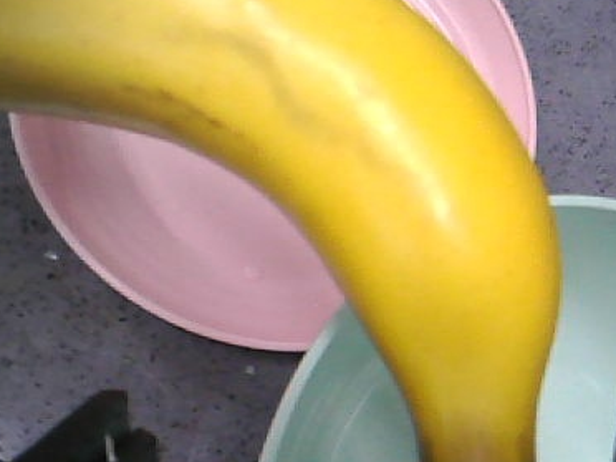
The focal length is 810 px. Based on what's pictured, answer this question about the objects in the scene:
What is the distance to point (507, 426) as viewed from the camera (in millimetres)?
119

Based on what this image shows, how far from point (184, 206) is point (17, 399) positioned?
8.6cm

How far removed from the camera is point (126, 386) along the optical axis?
0.287 metres

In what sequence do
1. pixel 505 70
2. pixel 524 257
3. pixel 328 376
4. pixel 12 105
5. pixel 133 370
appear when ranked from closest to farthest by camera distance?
pixel 524 257 < pixel 12 105 < pixel 328 376 < pixel 133 370 < pixel 505 70

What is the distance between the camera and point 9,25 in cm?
12.6

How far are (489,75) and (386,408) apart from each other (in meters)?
0.147

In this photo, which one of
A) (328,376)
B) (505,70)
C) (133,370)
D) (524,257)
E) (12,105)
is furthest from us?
(505,70)

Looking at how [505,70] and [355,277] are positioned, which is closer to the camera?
[355,277]

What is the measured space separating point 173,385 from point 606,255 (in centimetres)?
15.4

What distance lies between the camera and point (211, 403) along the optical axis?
0.292 m

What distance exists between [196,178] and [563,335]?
148 mm

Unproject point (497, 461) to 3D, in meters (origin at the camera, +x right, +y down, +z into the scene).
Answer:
(0.028, 0.034, 0.119)

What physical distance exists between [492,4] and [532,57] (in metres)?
0.043

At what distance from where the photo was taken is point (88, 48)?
4.93 inches

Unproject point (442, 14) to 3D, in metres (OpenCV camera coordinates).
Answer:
(0.058, -0.093, 0.345)

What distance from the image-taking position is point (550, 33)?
14.63 inches

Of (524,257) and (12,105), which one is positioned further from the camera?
(12,105)

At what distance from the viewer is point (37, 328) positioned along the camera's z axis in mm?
286

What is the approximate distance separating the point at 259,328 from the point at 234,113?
0.166 meters

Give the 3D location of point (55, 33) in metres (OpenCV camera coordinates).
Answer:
(-0.038, -0.029, 0.125)

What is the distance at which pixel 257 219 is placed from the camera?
0.309 metres

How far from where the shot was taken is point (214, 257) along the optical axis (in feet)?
0.984

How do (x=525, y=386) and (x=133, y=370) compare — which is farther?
(x=133, y=370)
